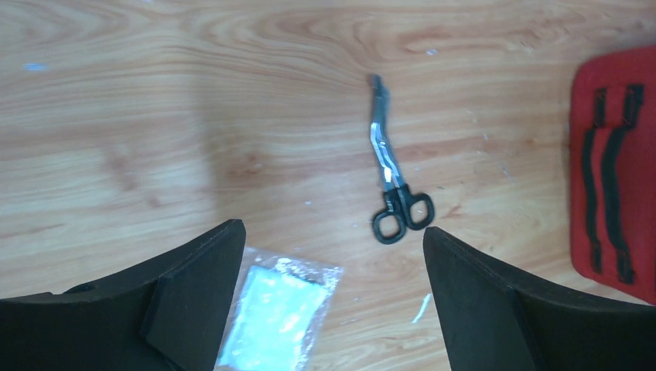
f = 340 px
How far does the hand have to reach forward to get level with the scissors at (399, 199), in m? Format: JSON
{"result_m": 0.105}

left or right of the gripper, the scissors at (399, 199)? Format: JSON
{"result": "right"}

